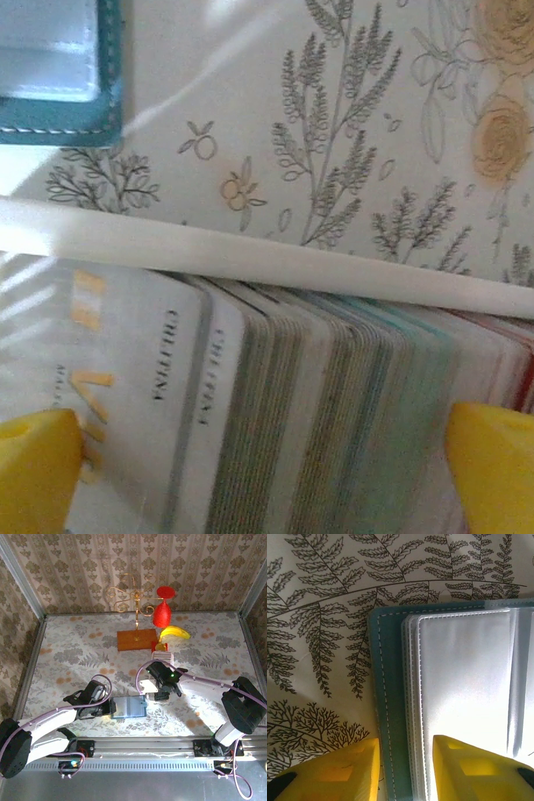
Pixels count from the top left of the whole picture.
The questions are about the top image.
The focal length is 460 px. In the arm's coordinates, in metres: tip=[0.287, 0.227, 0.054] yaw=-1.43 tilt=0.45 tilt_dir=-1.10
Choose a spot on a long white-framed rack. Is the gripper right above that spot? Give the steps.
Long white-framed rack: at (233, 249)
Where the gripper would land: (265, 427)
Error right in the image: about -0.005 m
Error up in the image: about 0.038 m
Image right, in the arm's axes = (cos(yaw), sin(yaw)) = (cos(-1.43), sin(-1.43)) = (0.140, -0.990)
Image up, in the arm's axes = (-sin(yaw), cos(yaw)) = (0.990, 0.140)
Move = error right * image right + error up * image up = -0.005 * (0.140, -0.990) + 0.038 * (0.990, 0.140) = (0.037, 0.010) m
New position = tip + move = (0.287, 0.227) + (0.037, 0.010) = (0.324, 0.237) m
Distance to move = sqrt(0.037^2 + 0.010^2) = 0.038 m
Lined up (within 0.02 m)? 0.038 >= 0.02, so no
